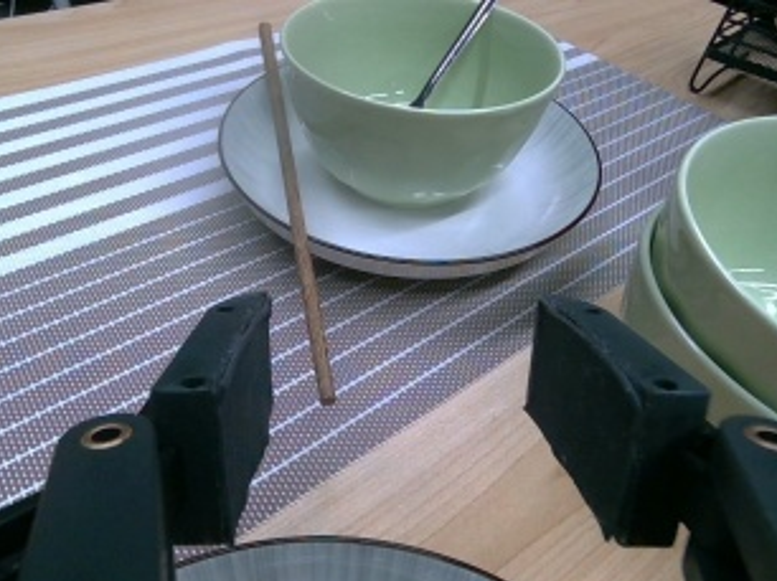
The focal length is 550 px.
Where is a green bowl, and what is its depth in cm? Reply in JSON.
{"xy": [412, 156], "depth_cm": 21.4}
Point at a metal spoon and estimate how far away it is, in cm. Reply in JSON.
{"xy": [476, 24], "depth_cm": 26.6}
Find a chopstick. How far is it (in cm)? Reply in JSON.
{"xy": [305, 249], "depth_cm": 19.8}
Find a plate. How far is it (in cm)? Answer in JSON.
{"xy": [465, 237], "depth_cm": 25.3}
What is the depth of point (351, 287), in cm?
23.8
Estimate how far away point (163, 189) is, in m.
0.28
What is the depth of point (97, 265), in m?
0.24
